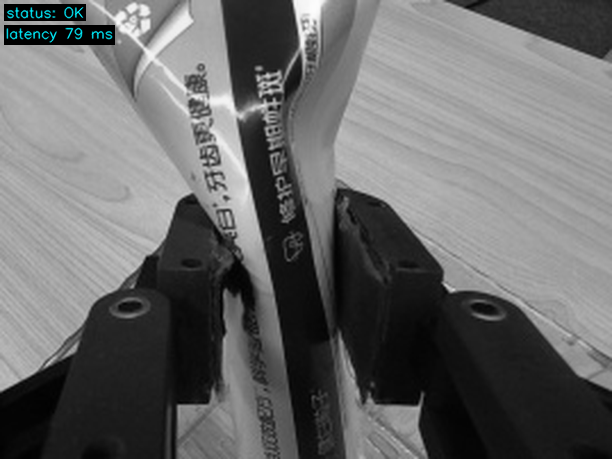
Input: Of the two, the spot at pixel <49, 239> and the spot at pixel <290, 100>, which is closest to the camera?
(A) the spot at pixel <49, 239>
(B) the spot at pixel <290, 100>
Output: (B) the spot at pixel <290, 100>
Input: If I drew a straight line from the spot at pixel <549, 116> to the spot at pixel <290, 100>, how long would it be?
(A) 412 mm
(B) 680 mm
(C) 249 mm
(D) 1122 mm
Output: (C) 249 mm
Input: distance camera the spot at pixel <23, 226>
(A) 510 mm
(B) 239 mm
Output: (B) 239 mm
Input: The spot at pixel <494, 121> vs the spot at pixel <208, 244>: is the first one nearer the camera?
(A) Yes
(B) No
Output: (B) No
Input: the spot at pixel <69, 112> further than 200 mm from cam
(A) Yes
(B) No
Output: (A) Yes
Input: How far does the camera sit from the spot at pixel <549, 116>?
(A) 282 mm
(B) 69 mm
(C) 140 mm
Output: (A) 282 mm
